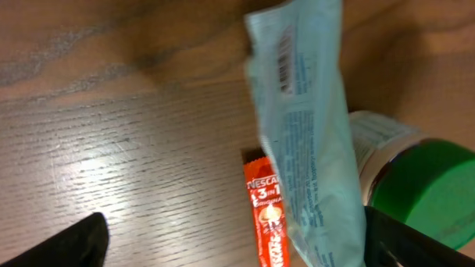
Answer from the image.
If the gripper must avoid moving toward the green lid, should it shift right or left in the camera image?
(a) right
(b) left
b
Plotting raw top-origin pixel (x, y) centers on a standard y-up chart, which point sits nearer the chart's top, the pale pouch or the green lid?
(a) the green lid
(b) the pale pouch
a
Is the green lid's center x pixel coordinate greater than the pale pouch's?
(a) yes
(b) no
a
